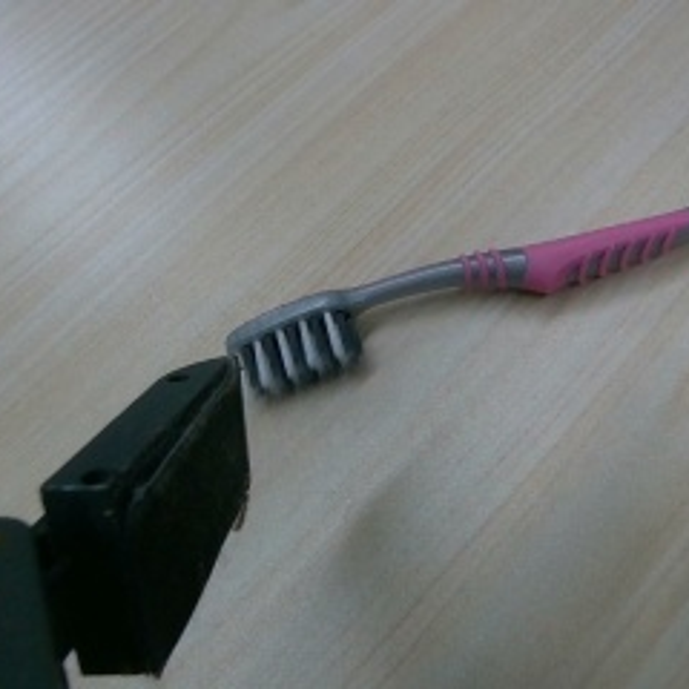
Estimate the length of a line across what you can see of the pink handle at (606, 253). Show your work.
True span ≈ 3.3 cm
Opposite edges: (526, 272), (674, 237)
Span in pixels = √((674 - 526)² + (272 - 237)²) = 152 px
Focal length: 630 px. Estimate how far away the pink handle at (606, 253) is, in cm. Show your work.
Distance = focal length × true span / span in pixels = 630 × 3.3 / 152 = 13.7 cm
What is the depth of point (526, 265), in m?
0.14
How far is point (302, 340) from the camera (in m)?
0.14
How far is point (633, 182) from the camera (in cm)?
15.1
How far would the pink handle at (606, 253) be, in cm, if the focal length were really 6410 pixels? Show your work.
Distance = focal length × true span / span in pixels = 6410 × 3.3 / 152 = 139.2 cm
